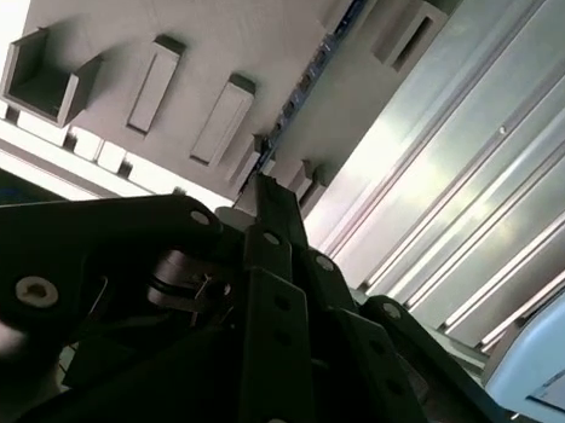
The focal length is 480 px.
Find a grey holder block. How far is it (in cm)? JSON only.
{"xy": [35, 87], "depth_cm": 27.7}
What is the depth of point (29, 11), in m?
0.27
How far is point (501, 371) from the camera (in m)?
0.35
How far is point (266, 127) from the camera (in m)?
0.30
